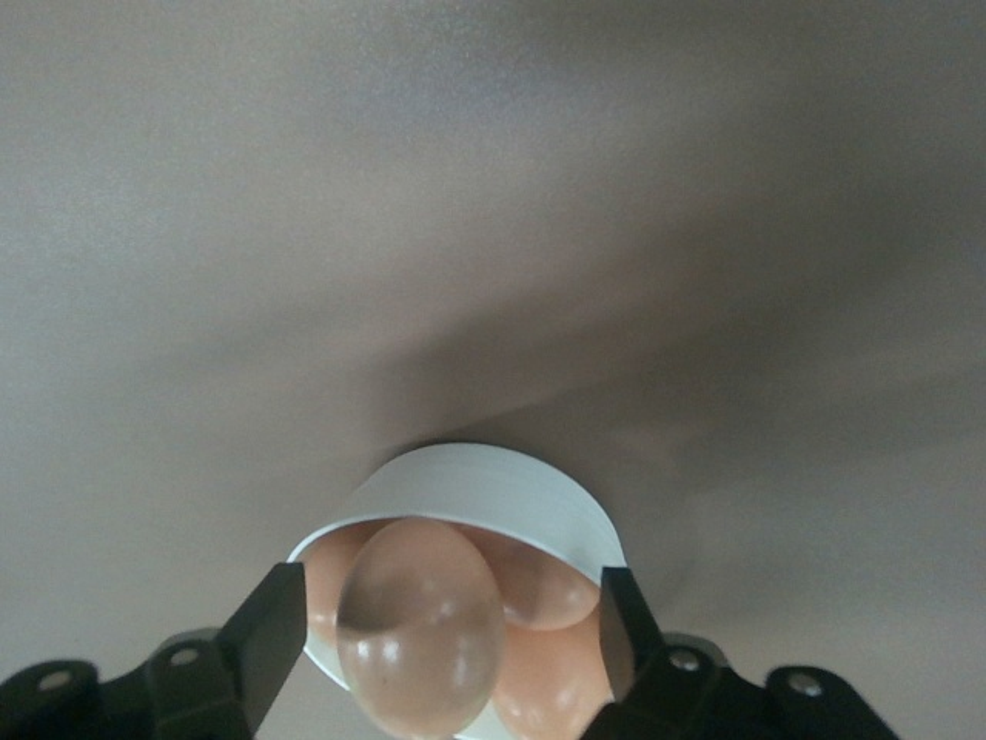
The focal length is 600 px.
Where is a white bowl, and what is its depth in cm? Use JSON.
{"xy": [498, 489], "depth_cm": 16.8}
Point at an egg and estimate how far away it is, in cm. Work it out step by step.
Pixel: (422, 625)
Edge pixels: (338, 629), (504, 629)
Size in pixels = 504 − 338 = 166 px
True size ≈ 4.1 cm
Depth = focal length × true size ÷ size in pixels = 600 × 4.1 ÷ 166 = 14.8 cm
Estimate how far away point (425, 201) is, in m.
0.157
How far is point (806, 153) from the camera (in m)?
0.133
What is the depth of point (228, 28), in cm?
14.3
